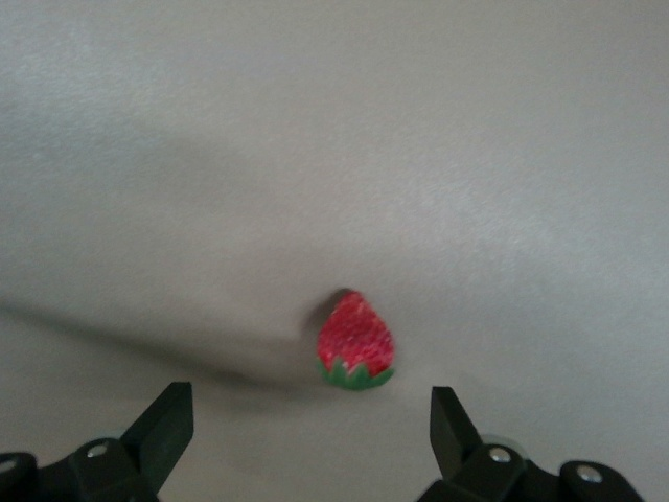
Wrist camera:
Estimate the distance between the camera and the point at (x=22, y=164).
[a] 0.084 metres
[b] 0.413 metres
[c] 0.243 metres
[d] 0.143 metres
d
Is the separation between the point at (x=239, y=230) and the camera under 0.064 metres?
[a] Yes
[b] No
b
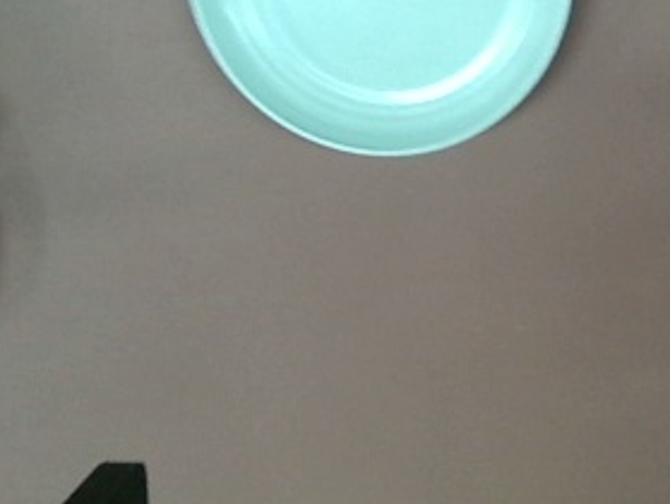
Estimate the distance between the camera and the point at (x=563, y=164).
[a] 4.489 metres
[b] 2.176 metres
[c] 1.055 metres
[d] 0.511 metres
d
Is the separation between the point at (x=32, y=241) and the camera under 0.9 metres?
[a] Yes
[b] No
a
